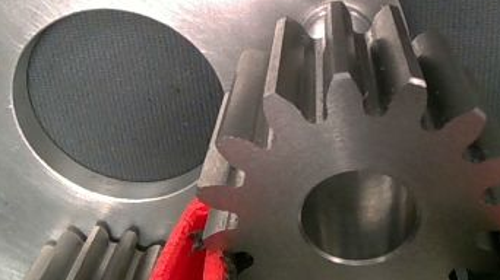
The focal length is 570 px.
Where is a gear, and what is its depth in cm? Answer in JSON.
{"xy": [332, 199], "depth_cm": 8.1}
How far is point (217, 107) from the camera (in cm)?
13.6
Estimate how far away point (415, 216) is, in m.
0.074
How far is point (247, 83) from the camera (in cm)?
8.0
